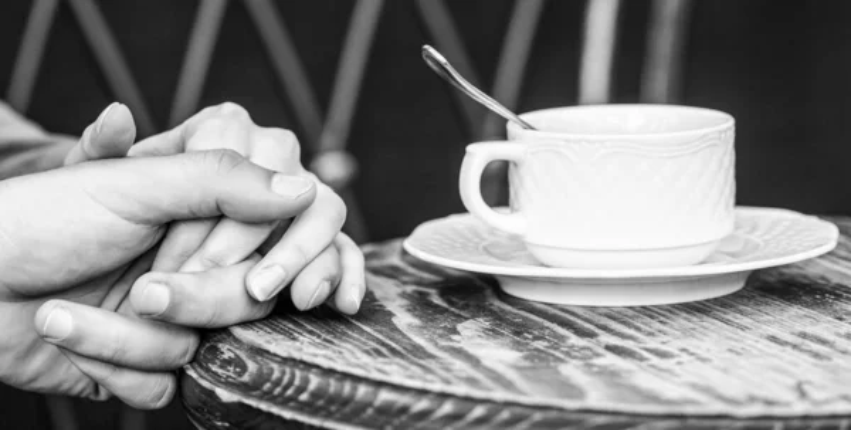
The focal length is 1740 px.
In camera coordinates, the metal spoon has a depth of 62 cm.
From the viewpoint of this photo, the white saucer is 60 cm away.
The vector from the metal spoon at (468, 87) to the white saucer at (626, 284) has a length of 9 cm.
The straight-line distance between the white coffee cup at (613, 185) and the spot at (587, 171) is 1 cm.
The photo places the white coffee cup at a depth of 59 cm.
The distance of the spot at (165, 284) from the spot at (675, 209) is about 17 cm.
